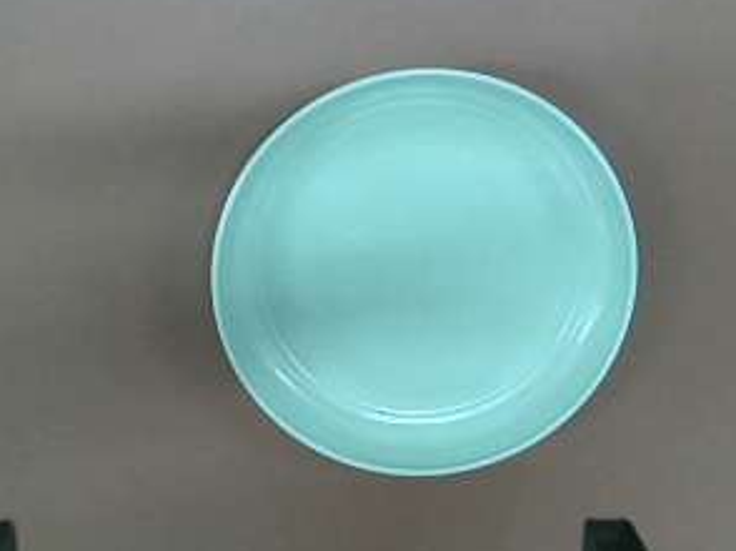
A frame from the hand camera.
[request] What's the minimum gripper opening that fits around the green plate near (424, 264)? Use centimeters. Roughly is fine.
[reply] Approximately 20 centimeters
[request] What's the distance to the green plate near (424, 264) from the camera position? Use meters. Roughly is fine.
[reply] Approximately 0.47 meters
